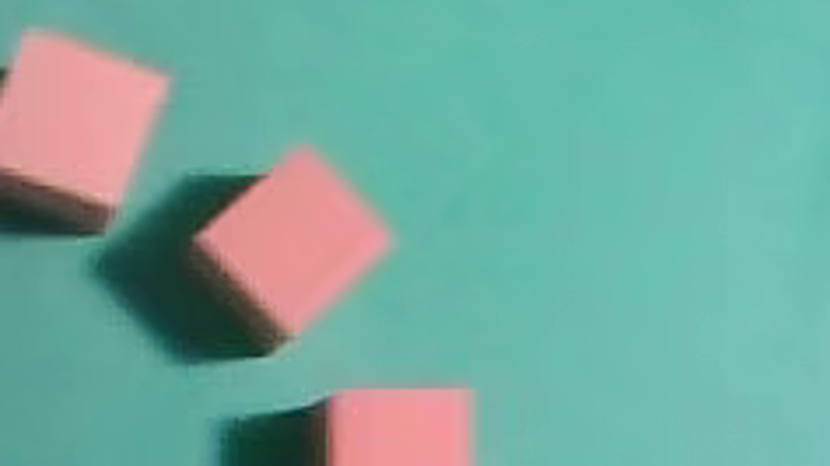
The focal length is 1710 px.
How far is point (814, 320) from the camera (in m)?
0.434
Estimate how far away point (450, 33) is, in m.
0.422
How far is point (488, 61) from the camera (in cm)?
42.4
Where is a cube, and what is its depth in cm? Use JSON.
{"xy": [78, 110], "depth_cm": 36.0}
